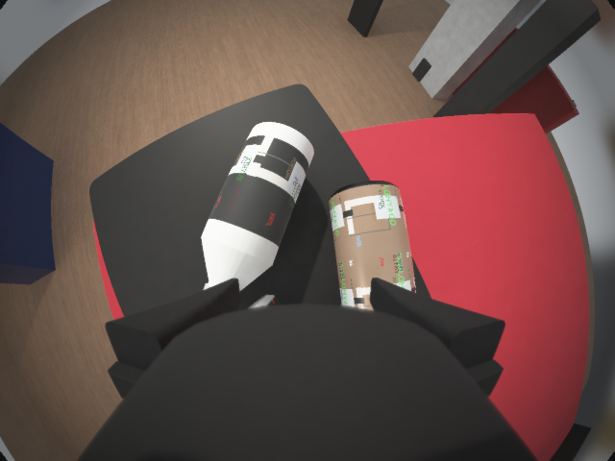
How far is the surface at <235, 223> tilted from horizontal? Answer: 5°
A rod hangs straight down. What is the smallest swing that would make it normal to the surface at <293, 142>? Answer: 24°
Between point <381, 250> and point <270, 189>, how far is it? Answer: 92 millimeters
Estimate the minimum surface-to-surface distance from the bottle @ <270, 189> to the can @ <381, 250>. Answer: 26 millimeters
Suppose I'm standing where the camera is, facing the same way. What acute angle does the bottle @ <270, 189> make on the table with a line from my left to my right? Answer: 71°
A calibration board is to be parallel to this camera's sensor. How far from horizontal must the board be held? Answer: 14°
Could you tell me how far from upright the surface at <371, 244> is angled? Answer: 64°
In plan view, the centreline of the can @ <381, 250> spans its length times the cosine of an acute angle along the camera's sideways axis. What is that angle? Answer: 83°
